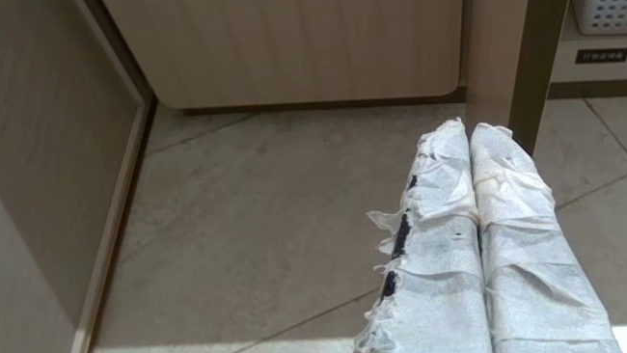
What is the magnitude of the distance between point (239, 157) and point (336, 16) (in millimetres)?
262

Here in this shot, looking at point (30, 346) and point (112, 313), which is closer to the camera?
point (30, 346)

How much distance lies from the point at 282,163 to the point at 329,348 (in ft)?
0.916

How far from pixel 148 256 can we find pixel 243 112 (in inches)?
9.90

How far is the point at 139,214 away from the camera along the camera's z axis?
0.890m

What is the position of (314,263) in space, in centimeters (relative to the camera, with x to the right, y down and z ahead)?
(0.5, 11.1, 80.4)

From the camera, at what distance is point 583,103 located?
874 millimetres

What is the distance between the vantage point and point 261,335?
76.1 centimetres

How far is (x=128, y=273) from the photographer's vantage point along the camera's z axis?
0.840 meters

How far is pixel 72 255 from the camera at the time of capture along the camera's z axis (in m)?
0.761

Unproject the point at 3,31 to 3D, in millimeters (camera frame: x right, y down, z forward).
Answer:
(-295, -141, 660)

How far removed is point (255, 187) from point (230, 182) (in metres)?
0.037

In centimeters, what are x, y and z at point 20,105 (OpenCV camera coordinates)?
(-28.8, -7.1, 68.0)

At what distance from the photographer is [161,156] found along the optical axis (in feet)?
3.081

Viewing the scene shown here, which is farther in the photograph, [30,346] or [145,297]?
[145,297]

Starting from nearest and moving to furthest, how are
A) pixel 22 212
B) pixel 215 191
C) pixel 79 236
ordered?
pixel 22 212 < pixel 79 236 < pixel 215 191

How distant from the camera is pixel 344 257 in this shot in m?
0.802

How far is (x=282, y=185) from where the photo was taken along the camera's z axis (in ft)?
2.878

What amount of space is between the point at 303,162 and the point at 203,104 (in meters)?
0.162

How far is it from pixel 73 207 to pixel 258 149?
0.840ft

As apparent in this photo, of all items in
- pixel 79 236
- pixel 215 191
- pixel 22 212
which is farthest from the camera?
pixel 215 191

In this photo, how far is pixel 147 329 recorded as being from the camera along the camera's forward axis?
31.18 inches
